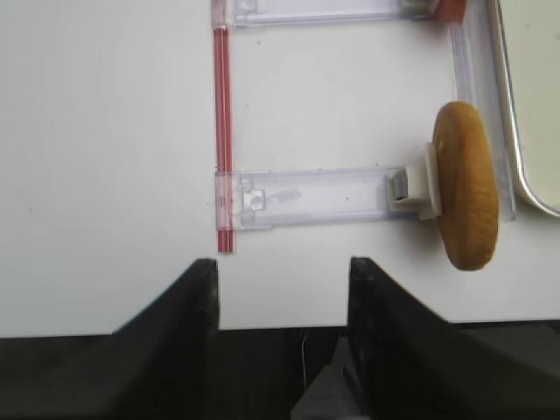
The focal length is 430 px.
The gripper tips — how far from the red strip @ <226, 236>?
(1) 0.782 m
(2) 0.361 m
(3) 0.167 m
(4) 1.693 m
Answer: 3
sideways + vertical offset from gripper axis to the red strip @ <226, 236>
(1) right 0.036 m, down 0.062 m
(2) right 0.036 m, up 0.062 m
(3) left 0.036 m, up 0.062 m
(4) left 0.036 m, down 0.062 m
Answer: 4
